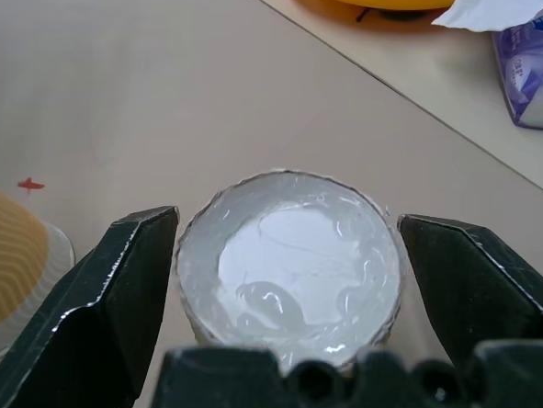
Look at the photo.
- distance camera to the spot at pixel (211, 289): 8 cm.
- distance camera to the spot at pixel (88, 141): 23 cm.
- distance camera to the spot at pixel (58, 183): 21 cm.
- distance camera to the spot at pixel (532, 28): 21 cm.
